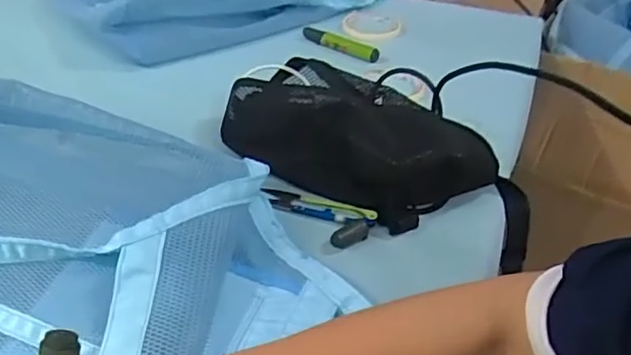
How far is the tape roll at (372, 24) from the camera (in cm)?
88.2
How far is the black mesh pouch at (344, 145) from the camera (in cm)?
59.1
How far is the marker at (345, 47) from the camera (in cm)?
82.8
